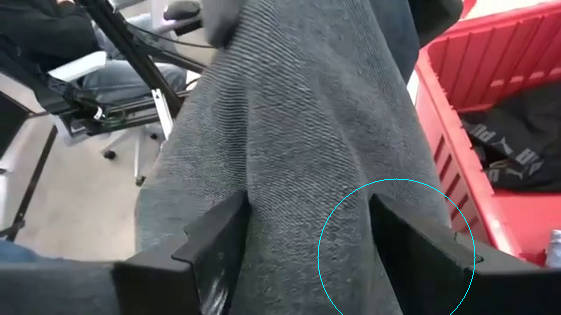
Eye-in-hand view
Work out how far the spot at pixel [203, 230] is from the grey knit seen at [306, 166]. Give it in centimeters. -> 4.0
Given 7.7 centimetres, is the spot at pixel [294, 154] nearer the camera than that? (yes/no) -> No
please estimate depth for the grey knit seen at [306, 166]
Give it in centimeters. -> 9.6
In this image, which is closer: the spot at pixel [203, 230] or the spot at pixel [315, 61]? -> spot at pixel [203, 230]
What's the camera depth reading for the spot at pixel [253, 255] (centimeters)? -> 10.0
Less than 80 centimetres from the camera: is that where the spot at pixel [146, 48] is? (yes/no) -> Yes
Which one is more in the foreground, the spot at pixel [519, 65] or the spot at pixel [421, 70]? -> spot at pixel [421, 70]
